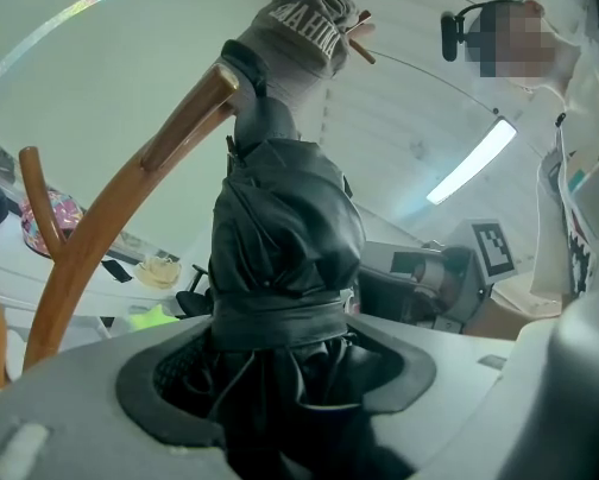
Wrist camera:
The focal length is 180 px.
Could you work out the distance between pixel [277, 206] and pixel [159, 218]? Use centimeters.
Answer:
136.7 cm
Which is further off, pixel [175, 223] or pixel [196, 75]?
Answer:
pixel [175, 223]
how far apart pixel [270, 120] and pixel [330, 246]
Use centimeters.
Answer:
8.4 cm
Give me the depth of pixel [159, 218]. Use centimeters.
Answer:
103.5 cm
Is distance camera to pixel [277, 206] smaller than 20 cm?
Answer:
yes
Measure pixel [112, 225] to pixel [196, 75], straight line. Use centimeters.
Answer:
118.1 cm
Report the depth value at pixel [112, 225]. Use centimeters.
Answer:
9.5 cm
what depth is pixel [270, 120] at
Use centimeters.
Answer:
9.7 cm
